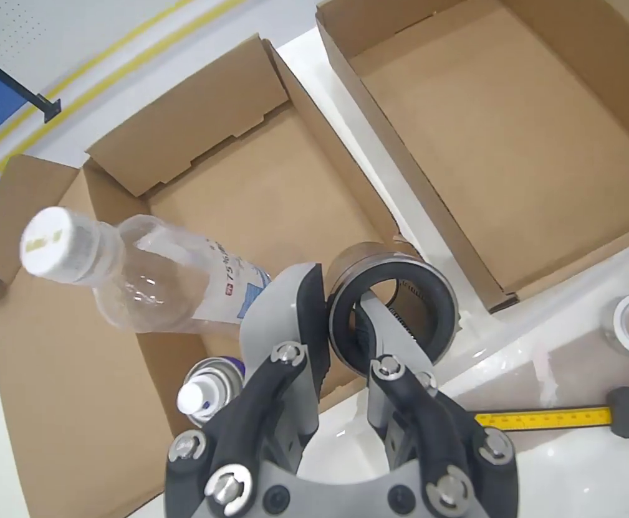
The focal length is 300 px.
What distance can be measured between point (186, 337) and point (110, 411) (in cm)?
8.4

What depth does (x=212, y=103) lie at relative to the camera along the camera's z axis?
1.040 ft

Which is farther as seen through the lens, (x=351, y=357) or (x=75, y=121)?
(x=75, y=121)

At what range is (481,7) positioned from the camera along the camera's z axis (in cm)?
32.6

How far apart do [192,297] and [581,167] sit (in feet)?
1.097

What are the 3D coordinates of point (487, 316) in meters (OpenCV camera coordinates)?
(0.144, 0.047, 0.235)

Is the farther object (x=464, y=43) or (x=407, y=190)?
(x=464, y=43)

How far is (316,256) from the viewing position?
0.290m

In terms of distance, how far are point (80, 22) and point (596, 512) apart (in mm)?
2646

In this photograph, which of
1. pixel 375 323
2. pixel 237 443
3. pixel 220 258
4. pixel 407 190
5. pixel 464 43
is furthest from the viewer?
pixel 464 43

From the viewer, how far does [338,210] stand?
0.298 m

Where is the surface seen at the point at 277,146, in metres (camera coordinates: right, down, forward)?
(-0.039, -0.121, 0.339)

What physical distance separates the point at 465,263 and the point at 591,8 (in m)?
0.255

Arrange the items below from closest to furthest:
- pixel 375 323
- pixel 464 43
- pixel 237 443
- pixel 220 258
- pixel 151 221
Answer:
pixel 237 443
pixel 375 323
pixel 151 221
pixel 220 258
pixel 464 43

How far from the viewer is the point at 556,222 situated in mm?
242

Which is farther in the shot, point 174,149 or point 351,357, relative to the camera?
point 174,149

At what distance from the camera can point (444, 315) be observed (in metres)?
0.125

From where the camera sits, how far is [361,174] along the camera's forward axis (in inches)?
9.11

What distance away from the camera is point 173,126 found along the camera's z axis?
1.052ft

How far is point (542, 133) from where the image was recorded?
0.267m

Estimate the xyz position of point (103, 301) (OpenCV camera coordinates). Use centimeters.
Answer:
(-10.7, 2.1, 15.4)

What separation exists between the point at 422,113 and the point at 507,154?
9.3 centimetres
